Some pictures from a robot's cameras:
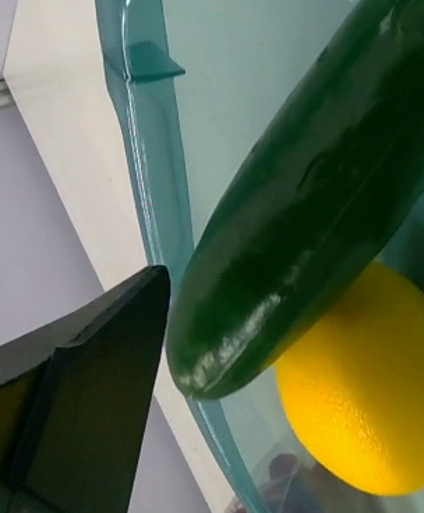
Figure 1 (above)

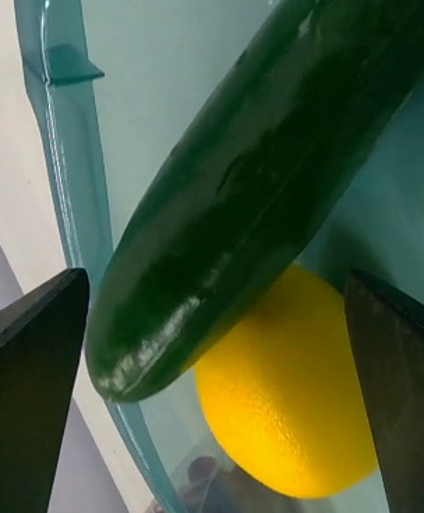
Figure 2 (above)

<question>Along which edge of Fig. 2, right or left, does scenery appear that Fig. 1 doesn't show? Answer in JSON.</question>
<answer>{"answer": "right"}</answer>
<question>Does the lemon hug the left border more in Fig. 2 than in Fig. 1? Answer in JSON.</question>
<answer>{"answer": "yes"}</answer>
